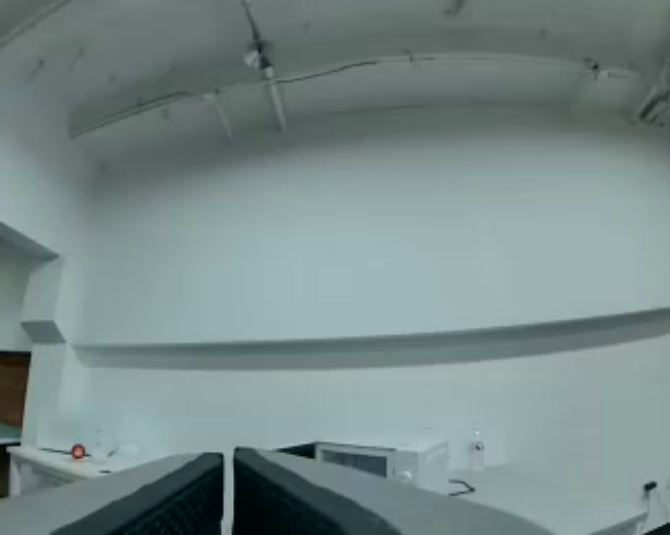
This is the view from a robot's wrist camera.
(1) Along the viewing direction, how far away is pixel x=311, y=269?
Solution: 5.9 feet
(2) Point to a microwave, then give the depth in feet. It may not be in the frame, in which case answer "skip".
Solution: x=385, y=457, 3.1 feet
(3) Distance of pixel x=230, y=230 relative to pixel x=125, y=335?
Solution: 3.2 feet
